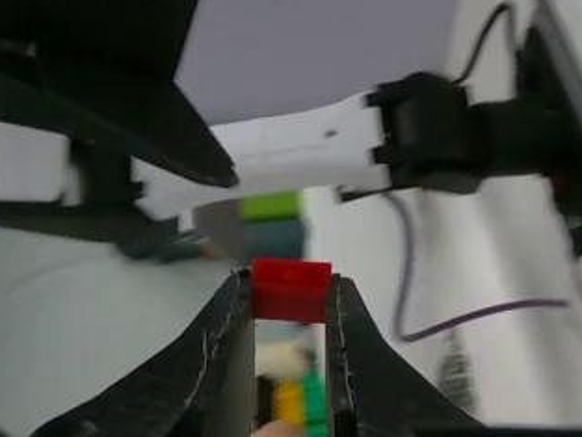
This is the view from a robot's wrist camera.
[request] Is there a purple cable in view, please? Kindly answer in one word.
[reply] Yes
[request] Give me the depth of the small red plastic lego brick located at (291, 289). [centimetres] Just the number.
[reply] 14.2
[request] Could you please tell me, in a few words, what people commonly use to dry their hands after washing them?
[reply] A towel
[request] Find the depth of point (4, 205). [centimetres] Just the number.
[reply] 54.0
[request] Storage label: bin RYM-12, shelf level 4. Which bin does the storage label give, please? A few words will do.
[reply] Bin RYM-12
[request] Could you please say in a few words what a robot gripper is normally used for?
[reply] Grasping and moving objects
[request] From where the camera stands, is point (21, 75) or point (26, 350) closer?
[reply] point (21, 75)
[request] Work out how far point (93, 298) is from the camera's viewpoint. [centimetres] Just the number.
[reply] 329.7
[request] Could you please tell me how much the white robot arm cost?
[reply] Sorry, the photo can't show that.
